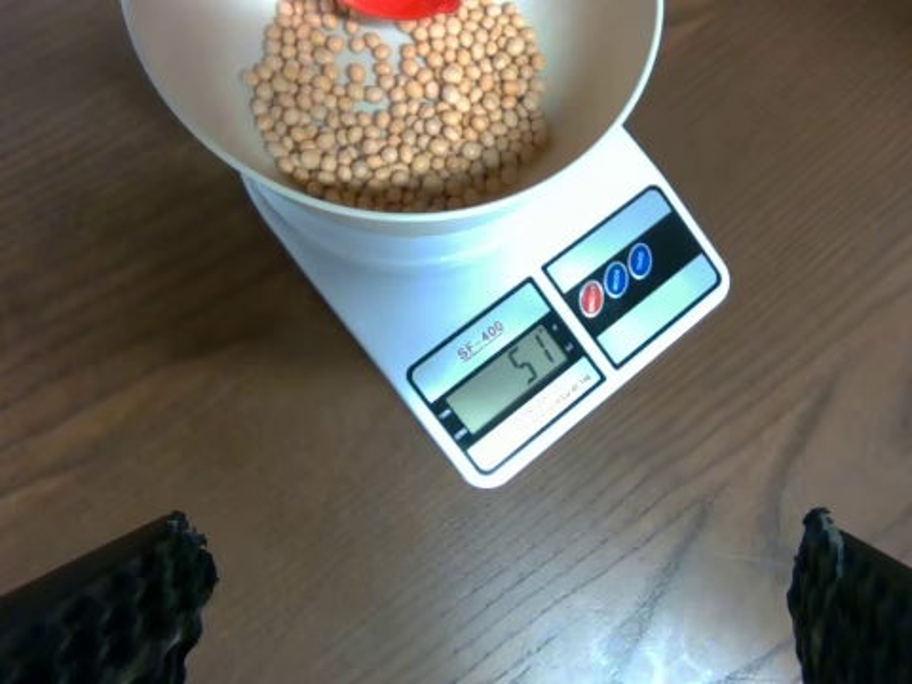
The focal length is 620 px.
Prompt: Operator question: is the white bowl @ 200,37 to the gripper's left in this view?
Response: yes

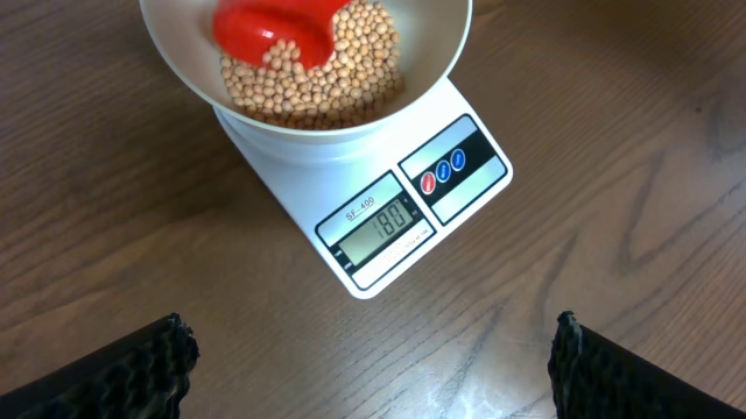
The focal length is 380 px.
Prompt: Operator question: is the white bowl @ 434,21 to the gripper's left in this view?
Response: no

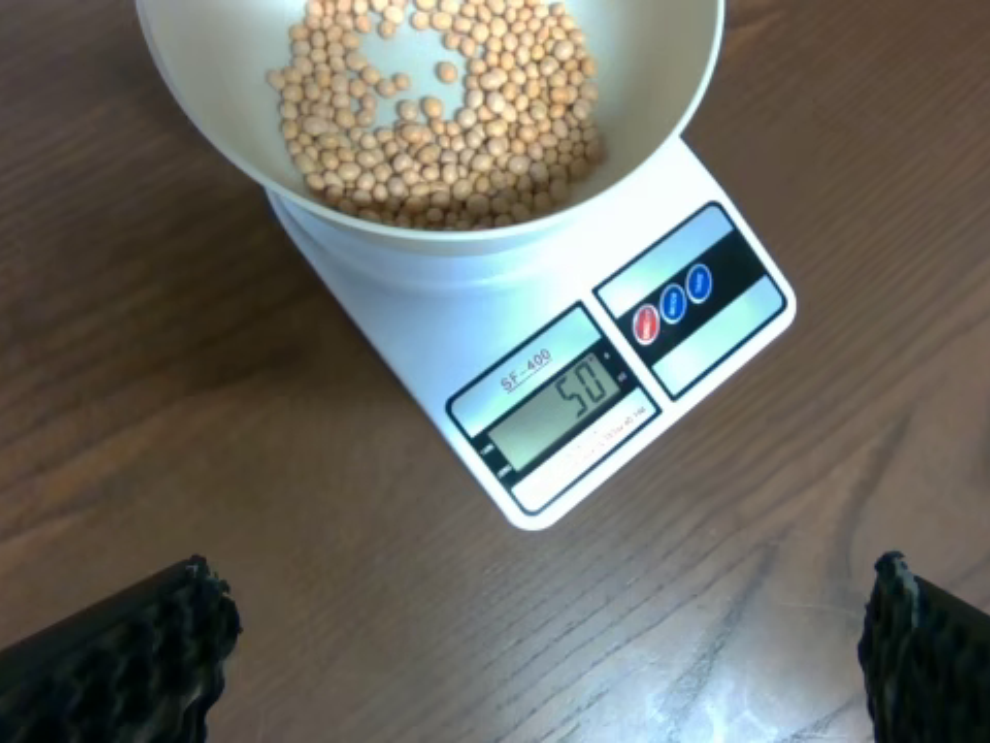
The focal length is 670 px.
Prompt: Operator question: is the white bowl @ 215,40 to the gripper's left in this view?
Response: yes

